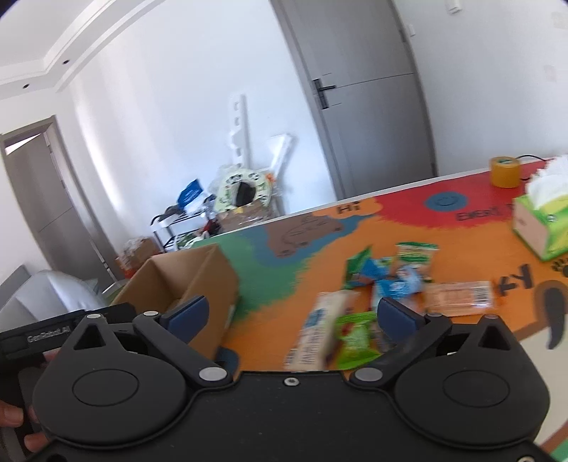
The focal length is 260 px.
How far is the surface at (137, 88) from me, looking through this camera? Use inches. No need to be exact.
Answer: The camera is 70 in from the surface at (137, 88).
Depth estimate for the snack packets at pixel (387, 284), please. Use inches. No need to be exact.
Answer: About 12 in from the camera.
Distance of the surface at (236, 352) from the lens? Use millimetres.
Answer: I'd estimate 327 mm.
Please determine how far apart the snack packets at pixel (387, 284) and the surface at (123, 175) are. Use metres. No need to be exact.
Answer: It comes to 2.70 m.
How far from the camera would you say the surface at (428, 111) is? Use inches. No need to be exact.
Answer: Maybe 65 in.
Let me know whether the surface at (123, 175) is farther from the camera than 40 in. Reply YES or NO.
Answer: YES
